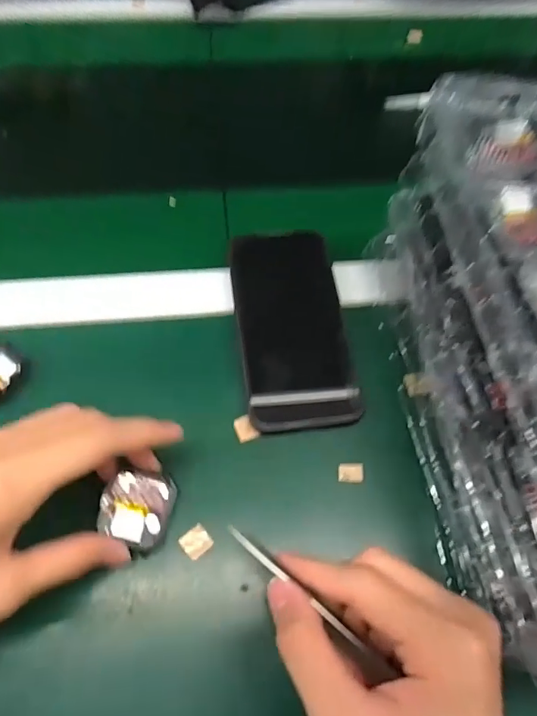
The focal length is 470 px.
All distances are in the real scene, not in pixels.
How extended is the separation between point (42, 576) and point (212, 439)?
12.1 centimetres

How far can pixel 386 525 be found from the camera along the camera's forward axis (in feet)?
0.941

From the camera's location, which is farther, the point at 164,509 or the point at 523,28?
the point at 523,28

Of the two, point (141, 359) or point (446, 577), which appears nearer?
point (446, 577)

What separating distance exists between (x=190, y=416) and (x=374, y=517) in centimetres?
13.4

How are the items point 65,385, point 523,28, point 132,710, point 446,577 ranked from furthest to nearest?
point 523,28, point 65,385, point 446,577, point 132,710

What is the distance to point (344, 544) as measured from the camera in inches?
11.25

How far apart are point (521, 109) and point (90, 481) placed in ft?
1.073

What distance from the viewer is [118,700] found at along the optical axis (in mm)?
247

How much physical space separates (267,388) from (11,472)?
0.161 m

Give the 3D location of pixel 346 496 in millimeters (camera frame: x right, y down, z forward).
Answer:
(50, 88, 297)

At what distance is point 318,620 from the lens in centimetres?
21.1

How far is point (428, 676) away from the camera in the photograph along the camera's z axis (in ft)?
0.616

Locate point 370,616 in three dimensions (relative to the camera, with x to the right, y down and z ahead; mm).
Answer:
(44, 113, 205)

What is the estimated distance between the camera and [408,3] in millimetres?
630

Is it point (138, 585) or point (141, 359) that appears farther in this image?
point (141, 359)

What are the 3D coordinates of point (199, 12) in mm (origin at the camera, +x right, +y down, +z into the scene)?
(-82, -415, 562)

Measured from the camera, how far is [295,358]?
0.326 metres

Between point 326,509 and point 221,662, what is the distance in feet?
0.334

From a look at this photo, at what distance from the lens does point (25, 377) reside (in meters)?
0.315

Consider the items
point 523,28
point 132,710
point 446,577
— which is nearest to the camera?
point 132,710

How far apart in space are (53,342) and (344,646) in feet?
0.849

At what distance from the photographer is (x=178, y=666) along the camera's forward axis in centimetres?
25.4
